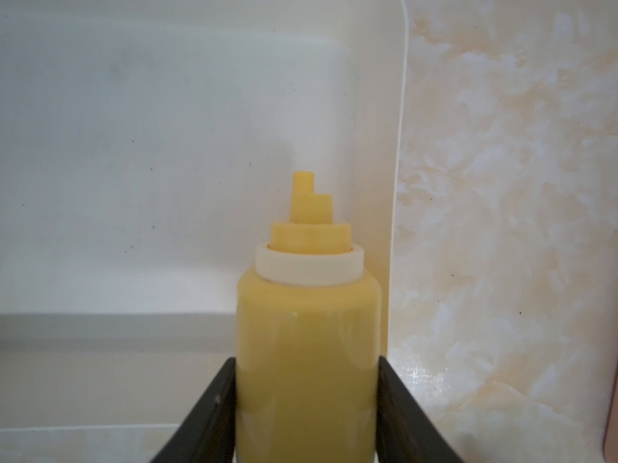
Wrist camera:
Centering the tool tip on the white storage box at (140, 140) calls for a sideways translation of 9 centimeters to the left.
The planar move that aligns the end effector with the yellow bottle-shaped pencil sharpener at (307, 341) is 0 centimeters to the left and 3 centimeters up.
The picture puts the yellow bottle-shaped pencil sharpener at (307, 341) at a depth of 6 centimeters.
Moving straight along its axis, the tool tip reaches the level of the white storage box at (140, 140) after 8 centimeters.
In the end effector frame, the vertical misalignment between the approach axis and the white storage box at (140, 140) is 6 centimeters up.
